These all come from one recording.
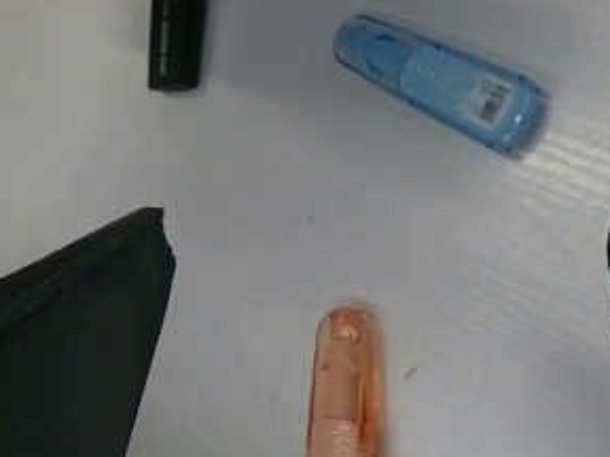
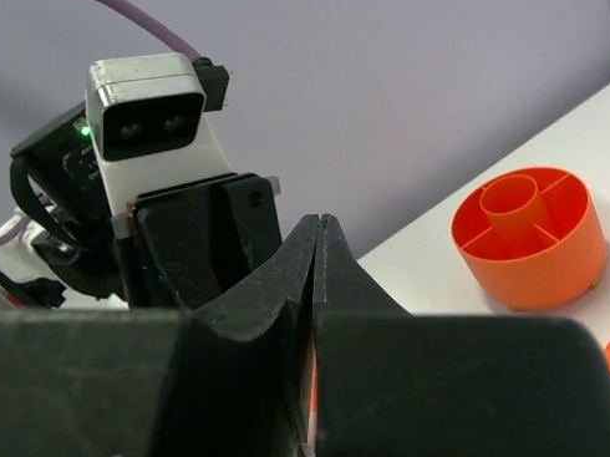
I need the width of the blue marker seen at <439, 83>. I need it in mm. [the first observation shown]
24 mm
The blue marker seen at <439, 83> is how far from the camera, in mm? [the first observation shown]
283 mm
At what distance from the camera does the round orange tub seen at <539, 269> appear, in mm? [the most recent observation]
472 mm
